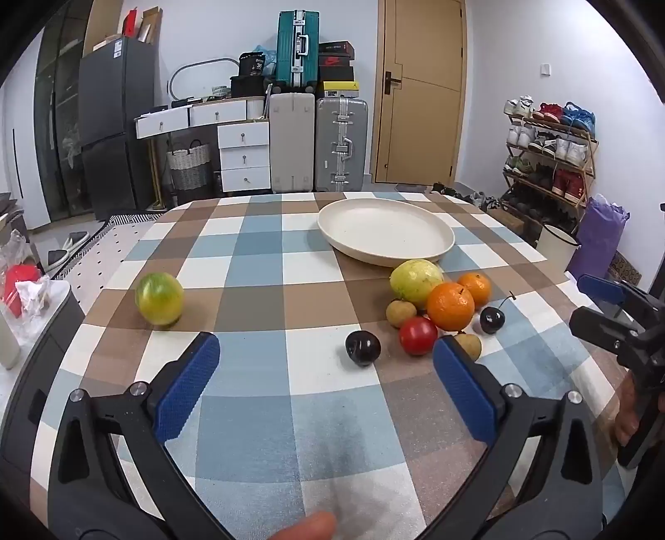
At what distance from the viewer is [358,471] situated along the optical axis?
0.457ft

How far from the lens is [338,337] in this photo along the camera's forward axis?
257 mm

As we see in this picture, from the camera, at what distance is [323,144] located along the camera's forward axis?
1.854 m

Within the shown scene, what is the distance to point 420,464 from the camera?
0.456 ft

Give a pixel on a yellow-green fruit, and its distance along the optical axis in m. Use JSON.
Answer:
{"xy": [415, 280], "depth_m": 0.265}

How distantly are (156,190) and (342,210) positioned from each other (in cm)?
221.7

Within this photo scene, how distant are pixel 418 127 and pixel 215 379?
2929 millimetres

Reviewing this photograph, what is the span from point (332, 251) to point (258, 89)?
1.905 metres

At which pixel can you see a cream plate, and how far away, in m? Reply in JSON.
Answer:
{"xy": [386, 236], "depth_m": 0.432}

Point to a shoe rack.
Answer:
(548, 153)

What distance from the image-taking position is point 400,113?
2306 mm

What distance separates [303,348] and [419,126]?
2866mm

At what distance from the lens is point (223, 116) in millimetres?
1642

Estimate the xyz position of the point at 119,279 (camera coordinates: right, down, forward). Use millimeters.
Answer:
(-325, 29, 307)

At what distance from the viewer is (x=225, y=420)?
16.9cm

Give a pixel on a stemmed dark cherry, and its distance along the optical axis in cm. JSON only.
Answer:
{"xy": [492, 320], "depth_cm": 24.1}

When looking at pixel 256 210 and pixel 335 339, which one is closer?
pixel 335 339

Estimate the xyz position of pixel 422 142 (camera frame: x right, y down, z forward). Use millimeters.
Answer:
(1091, -1324, 2506)

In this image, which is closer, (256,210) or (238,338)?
(238,338)

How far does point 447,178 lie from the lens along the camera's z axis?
9.121 ft

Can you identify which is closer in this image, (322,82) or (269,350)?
(269,350)

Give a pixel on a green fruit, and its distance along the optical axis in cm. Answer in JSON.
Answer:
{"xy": [159, 298], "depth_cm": 22.4}

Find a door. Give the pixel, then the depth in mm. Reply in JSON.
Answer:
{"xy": [420, 91], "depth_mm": 2177}
